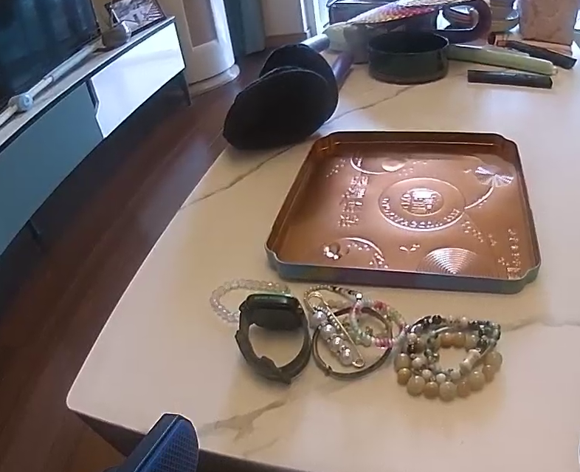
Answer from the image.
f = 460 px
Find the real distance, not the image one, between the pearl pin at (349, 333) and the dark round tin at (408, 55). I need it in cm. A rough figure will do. 52 cm.
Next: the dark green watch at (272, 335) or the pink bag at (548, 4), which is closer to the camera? The dark green watch.
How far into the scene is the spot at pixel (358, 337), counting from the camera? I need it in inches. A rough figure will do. 14 in.
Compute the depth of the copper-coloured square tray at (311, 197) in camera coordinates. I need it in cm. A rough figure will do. 51 cm.
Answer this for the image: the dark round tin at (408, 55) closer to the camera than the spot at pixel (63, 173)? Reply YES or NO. YES.
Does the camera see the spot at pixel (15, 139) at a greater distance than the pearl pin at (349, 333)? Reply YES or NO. YES.
